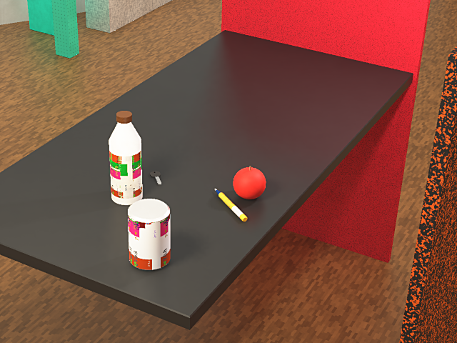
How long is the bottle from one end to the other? 0.19 m
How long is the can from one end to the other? 0.13 m
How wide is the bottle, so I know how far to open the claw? 0.06 m
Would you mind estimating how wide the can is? 0.07 m
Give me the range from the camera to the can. 1.49 m
